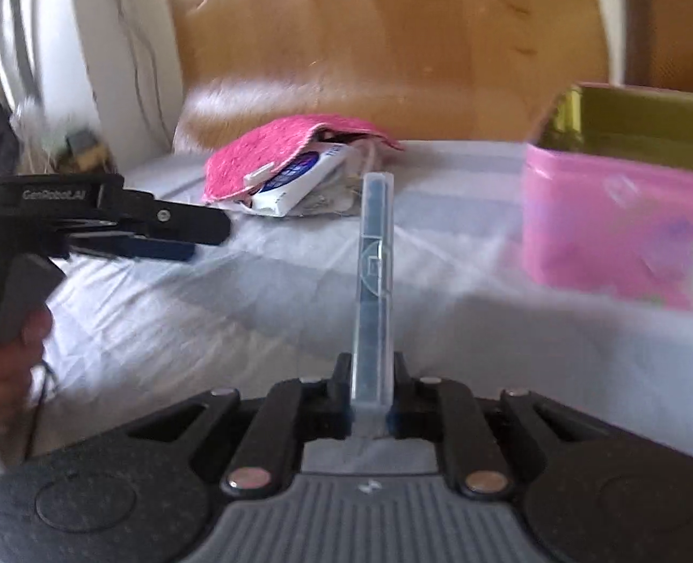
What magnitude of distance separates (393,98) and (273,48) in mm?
223

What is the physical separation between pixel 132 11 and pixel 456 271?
33.48 inches

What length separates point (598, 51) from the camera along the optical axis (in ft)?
1.104

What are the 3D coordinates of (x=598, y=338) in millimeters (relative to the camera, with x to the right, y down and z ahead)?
(108, 25, 146)

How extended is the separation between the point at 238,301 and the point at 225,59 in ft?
1.837

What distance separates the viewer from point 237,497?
0.055 metres

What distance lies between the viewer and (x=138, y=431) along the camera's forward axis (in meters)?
0.069

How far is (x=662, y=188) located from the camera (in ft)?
0.398

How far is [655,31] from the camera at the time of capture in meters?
0.270

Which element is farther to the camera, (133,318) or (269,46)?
(269,46)

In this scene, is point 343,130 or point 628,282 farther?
point 343,130

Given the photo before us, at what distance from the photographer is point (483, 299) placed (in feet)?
0.616

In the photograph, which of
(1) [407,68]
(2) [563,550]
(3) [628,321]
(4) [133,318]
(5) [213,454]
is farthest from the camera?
(1) [407,68]

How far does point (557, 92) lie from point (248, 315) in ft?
1.402

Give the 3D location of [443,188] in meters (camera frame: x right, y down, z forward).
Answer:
(0.076, -0.074, 0.304)

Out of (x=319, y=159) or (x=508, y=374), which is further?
(x=319, y=159)

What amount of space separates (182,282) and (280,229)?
8.7 centimetres

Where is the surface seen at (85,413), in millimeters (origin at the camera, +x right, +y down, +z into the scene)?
(-157, 78, 191)

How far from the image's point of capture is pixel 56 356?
24.5cm

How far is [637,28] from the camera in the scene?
284mm

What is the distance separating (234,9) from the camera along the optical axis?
53.9 cm

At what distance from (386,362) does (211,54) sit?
28.38 inches

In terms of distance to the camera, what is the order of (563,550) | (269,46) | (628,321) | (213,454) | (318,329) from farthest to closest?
(269,46) > (318,329) > (628,321) > (213,454) > (563,550)
